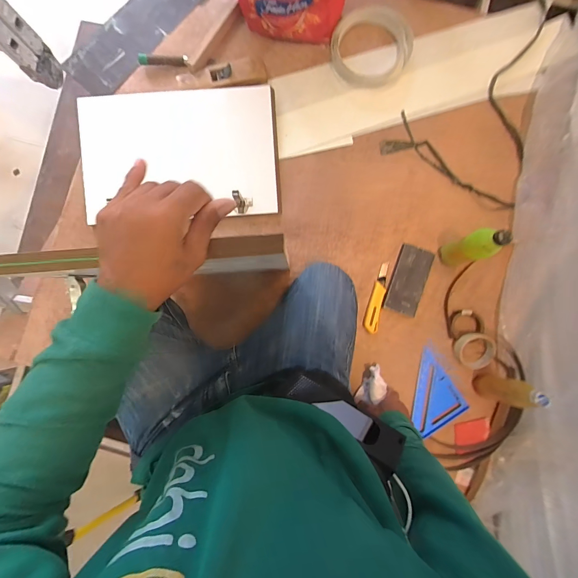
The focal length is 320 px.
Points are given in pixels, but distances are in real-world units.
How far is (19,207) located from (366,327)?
133.1cm

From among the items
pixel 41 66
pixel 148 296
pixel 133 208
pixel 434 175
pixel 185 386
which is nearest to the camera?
pixel 133 208

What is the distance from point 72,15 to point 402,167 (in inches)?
60.05

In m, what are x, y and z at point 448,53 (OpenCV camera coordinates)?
(0.409, -0.603, 0.818)

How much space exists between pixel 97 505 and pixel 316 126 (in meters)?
1.34

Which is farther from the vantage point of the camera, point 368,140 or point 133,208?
point 368,140

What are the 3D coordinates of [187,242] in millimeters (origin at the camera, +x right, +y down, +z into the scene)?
(-94, -43, 297)

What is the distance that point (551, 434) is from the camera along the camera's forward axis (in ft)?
2.10

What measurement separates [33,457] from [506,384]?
0.82 m

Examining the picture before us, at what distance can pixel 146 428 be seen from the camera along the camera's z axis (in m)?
0.49

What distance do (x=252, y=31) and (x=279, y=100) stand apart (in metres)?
0.21

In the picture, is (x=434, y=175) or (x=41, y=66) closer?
(x=434, y=175)

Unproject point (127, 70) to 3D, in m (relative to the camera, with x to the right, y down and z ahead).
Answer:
(-0.444, -0.600, 0.876)

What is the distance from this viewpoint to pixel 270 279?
0.82 m

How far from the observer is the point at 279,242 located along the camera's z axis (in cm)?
32.5

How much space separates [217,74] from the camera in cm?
82.9

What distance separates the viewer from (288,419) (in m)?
0.42

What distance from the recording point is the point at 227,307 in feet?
2.68

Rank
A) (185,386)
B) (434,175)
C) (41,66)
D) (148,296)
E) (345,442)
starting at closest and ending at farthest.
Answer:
(148,296), (345,442), (185,386), (434,175), (41,66)

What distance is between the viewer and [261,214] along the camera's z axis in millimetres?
830

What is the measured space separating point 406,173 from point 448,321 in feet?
1.30

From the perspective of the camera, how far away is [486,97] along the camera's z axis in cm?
81.5

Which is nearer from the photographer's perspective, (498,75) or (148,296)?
(148,296)
